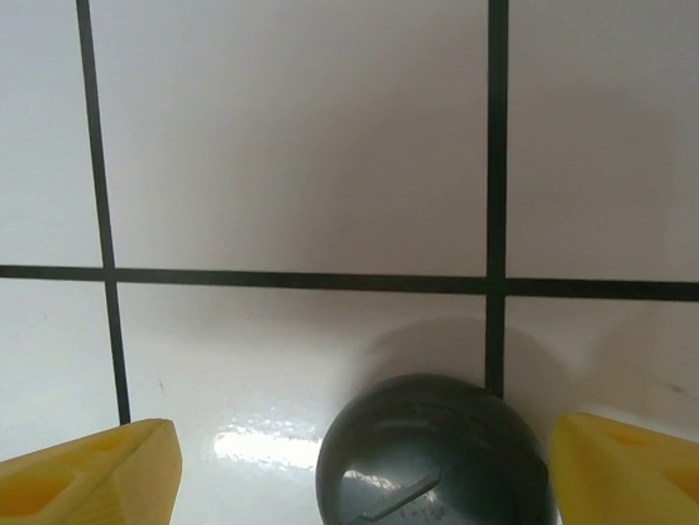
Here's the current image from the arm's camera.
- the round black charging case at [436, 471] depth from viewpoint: 0.098m
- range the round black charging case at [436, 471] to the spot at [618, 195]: 0.064m
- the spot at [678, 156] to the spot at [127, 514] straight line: 0.113m
